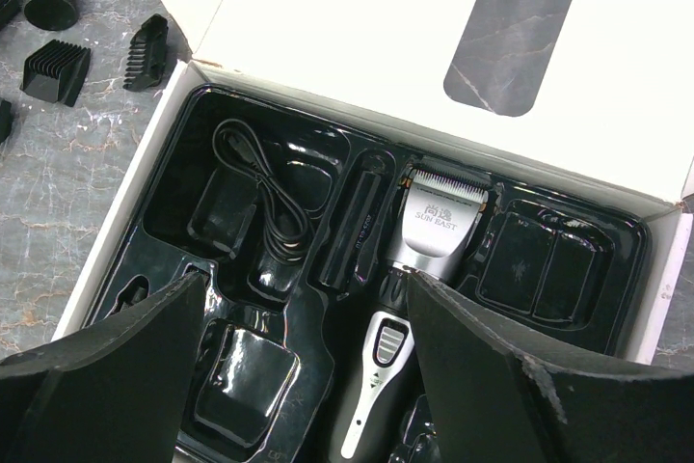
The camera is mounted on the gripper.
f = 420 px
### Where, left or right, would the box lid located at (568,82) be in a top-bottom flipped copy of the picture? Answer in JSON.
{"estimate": "right"}

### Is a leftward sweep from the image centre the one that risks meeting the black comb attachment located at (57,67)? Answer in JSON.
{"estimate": "yes"}

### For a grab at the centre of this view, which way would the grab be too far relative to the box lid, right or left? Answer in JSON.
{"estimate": "left"}

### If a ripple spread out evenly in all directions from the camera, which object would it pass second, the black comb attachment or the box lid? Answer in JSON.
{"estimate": "the black comb attachment"}

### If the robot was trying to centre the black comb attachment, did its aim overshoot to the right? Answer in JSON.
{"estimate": "yes"}

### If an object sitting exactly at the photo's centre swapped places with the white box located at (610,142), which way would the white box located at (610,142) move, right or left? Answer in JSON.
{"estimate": "left"}

